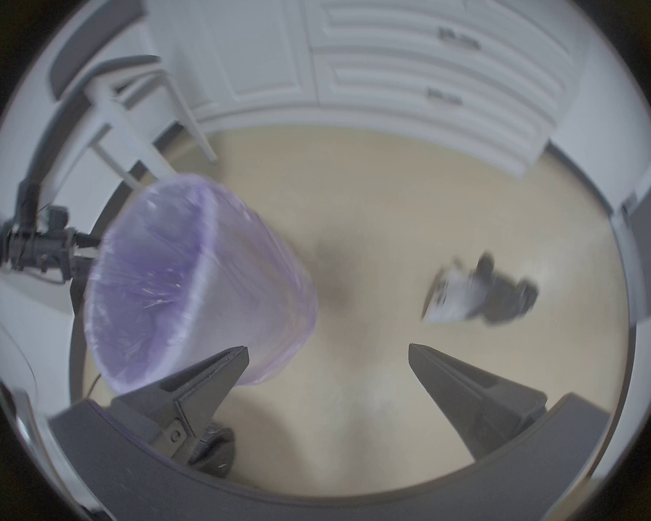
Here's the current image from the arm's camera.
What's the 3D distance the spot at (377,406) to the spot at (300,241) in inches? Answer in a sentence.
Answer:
The segment joining the spot at (377,406) and the spot at (300,241) has a length of 14.0 inches.
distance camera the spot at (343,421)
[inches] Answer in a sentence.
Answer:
The range from the camera to the spot at (343,421) is 9.5 inches.
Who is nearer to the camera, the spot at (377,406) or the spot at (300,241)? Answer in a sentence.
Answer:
Comparing the spot at (377,406) with the spot at (300,241), the nearer to the camera is the spot at (377,406).
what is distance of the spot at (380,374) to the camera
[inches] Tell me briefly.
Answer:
The spot at (380,374) sits 10.6 inches from the camera.
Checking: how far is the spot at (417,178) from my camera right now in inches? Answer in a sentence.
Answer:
From where the picture was taken, the spot at (417,178) is about 16.5 inches away.
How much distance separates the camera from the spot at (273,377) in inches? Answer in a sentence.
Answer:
Seen from the camera, the spot at (273,377) lies at a depth of 11.1 inches.
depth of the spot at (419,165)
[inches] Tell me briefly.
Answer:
The depth of the spot at (419,165) is 17.3 inches.
